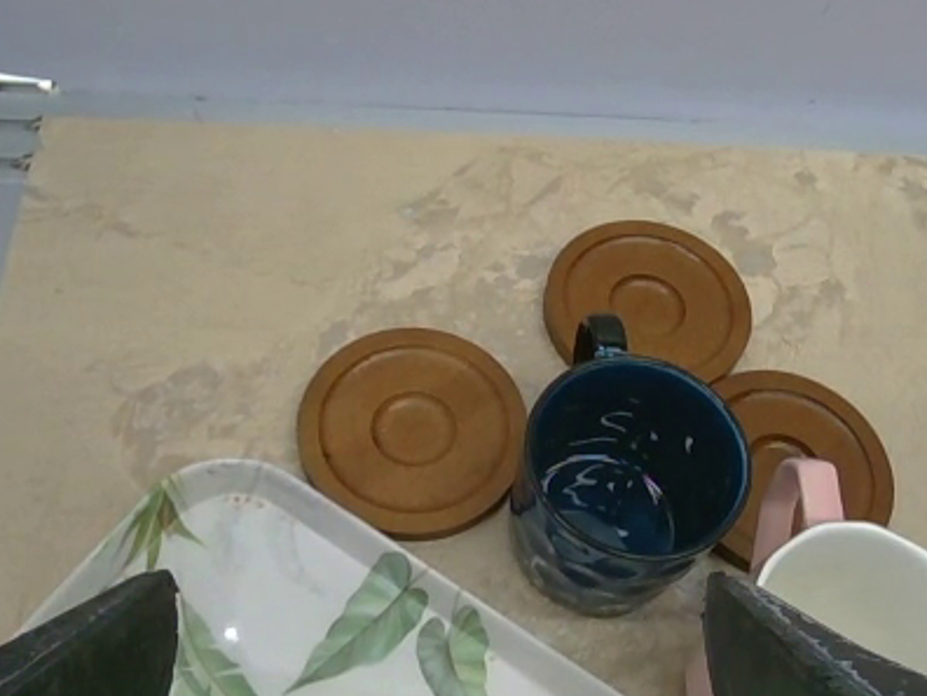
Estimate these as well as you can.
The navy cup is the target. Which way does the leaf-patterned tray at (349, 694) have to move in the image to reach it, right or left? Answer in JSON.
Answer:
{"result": "right"}
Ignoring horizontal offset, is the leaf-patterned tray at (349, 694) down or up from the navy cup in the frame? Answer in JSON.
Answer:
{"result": "down"}
